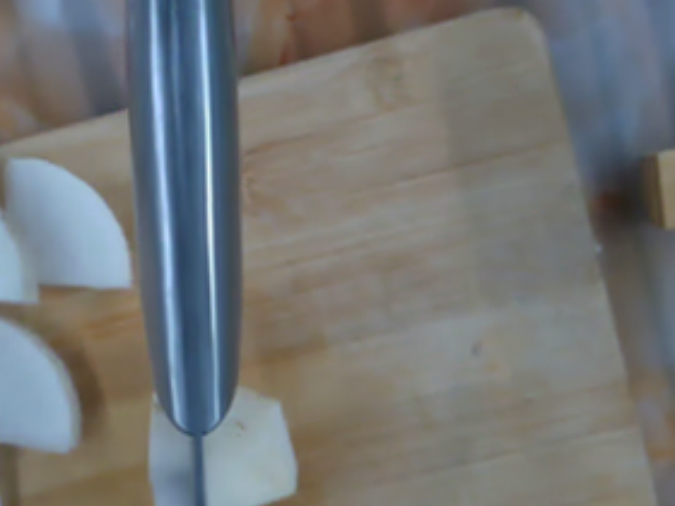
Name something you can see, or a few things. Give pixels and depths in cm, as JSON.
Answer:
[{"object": "knife", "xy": [182, 104], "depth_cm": 15.6}]

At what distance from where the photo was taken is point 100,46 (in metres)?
0.313

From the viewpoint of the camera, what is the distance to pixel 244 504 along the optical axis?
0.935 ft

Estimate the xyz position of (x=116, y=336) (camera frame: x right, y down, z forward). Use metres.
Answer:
(-0.062, 0.024, 0.304)

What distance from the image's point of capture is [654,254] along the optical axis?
12.96 inches

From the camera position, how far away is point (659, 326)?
0.331 meters

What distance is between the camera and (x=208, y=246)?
0.162 metres

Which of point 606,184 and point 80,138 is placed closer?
point 80,138

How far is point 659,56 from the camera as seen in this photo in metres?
0.324

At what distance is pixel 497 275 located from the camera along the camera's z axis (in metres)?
0.309

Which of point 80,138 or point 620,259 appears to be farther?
point 620,259

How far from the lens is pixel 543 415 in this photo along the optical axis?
1.030 feet

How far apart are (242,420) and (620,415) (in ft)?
0.350

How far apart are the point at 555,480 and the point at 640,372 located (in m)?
0.043

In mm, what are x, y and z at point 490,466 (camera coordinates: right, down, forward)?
(43, 60, 315)

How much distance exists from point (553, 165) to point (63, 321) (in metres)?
0.143

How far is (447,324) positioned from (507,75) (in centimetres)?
7.0
